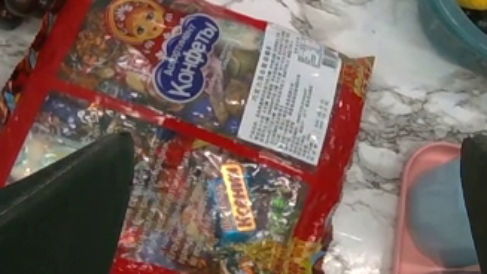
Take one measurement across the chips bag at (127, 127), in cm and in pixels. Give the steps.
True size ≈ 23.0 cm
Opposite edges: (9, 80), (331, 209)
Size in the image = sqrt((331 - 9)^2 + (209 - 80)^2) = 347 px
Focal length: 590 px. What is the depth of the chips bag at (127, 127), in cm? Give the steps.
Depth = focal length * true size / size in the image = 590 * 23.0 / 347 = 39.1 cm
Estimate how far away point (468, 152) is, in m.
0.14
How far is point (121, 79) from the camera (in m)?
0.38
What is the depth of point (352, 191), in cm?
44.4
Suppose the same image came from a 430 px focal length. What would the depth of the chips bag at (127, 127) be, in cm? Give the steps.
Depth = focal length * true size / size in the image = 430 * 23.0 / 347 = 28.5 cm
